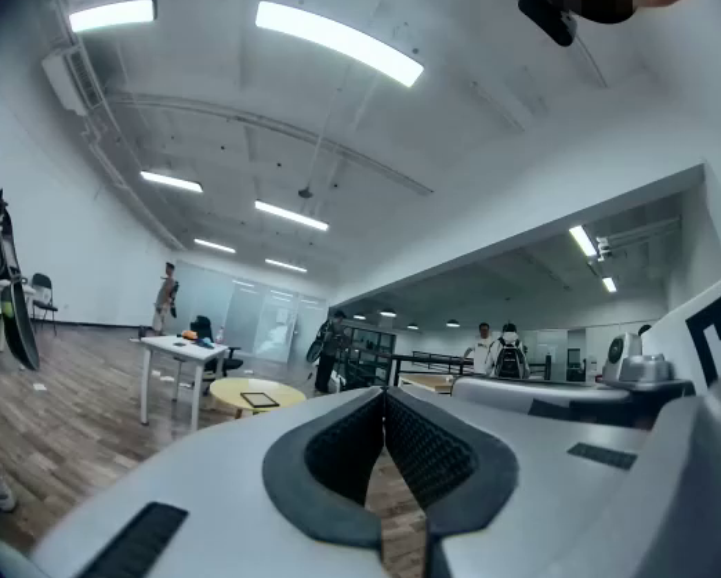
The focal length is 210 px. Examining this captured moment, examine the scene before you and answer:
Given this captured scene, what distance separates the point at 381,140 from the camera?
2303 millimetres

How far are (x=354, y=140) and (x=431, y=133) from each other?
978mm

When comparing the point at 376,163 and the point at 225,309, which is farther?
the point at 225,309

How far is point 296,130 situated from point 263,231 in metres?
4.44

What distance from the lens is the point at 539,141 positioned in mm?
1285

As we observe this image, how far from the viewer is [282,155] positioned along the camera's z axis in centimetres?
296.8

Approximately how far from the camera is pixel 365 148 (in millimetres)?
2477

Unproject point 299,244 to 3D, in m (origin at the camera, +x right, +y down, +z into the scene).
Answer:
(-1.954, -1.412, 6.474)

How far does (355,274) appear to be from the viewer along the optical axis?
5.38 meters

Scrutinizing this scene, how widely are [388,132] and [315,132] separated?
929 mm

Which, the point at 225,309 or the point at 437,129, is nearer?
the point at 437,129

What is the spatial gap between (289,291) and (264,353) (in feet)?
6.90

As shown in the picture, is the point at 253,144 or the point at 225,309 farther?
the point at 225,309

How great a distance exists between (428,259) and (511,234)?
1165 mm

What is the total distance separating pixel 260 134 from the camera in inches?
101.05

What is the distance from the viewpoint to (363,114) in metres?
1.99

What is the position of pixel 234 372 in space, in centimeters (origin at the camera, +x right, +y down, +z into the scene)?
(-257.0, 167.4, 379.6)

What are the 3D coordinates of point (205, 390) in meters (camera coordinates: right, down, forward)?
(-2.237, 1.433, 2.496)

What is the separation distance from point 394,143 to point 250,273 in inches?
228.14

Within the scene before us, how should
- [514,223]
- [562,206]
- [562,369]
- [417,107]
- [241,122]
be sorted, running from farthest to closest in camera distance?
[562,369]
[241,122]
[417,107]
[514,223]
[562,206]

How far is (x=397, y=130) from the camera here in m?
2.12

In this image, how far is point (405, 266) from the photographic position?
312.1cm

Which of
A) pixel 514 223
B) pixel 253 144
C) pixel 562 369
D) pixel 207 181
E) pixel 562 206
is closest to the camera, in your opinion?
pixel 562 206
